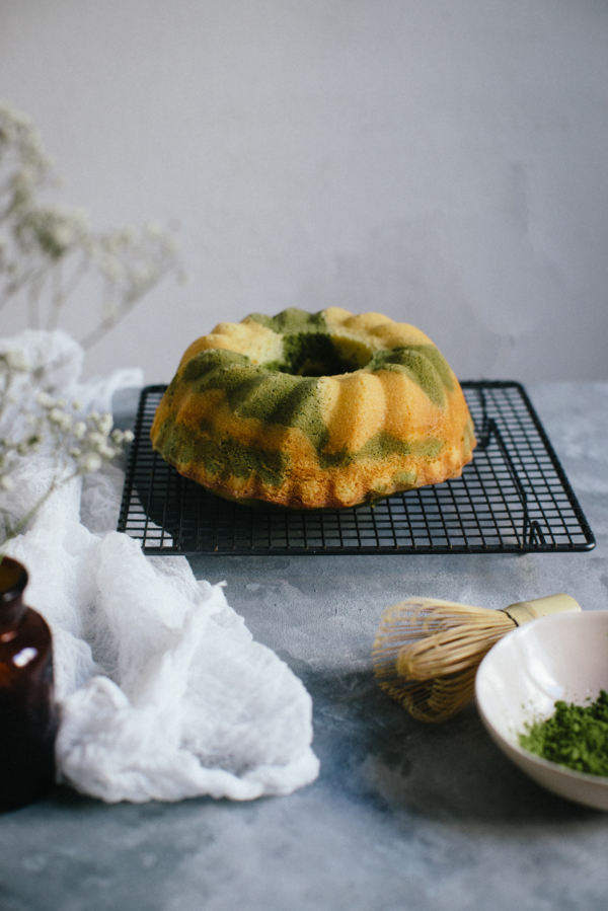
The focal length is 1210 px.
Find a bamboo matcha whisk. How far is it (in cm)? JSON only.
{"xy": [445, 650], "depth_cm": 64.5}
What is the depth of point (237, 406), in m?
0.77
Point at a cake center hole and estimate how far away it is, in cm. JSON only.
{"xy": [322, 355], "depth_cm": 87.1}
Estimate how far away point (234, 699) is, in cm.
63.7
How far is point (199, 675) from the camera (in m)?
0.65
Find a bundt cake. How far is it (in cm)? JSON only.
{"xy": [315, 410], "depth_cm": 76.1}
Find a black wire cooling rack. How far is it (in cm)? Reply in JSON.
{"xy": [397, 523], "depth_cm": 80.9}
